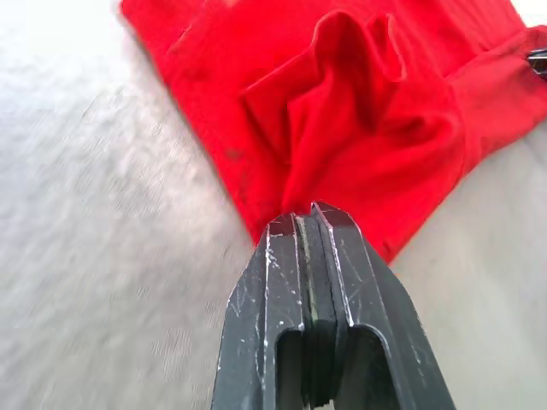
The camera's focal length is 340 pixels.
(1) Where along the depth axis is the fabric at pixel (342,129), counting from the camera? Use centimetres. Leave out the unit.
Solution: 11.5
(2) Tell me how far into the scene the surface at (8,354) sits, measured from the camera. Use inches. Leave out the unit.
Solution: 2.7
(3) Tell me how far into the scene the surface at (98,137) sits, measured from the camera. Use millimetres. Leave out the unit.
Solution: 95
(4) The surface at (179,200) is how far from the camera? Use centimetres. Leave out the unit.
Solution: 9.7
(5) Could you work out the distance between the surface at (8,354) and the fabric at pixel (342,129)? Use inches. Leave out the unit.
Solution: 4.2
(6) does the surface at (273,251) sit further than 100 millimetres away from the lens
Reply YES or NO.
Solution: NO
